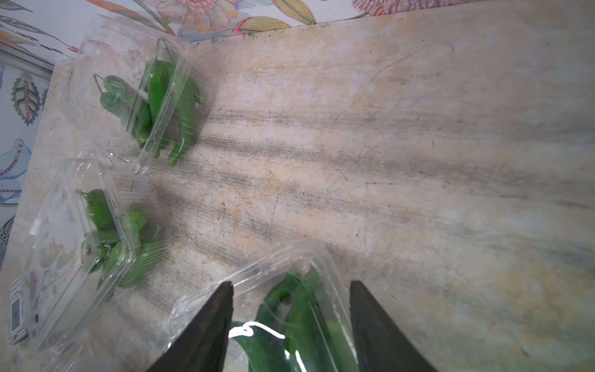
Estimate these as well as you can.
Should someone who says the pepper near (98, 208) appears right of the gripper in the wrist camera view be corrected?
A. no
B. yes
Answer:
B. yes
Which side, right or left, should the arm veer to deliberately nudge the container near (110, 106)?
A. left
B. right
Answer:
A. left
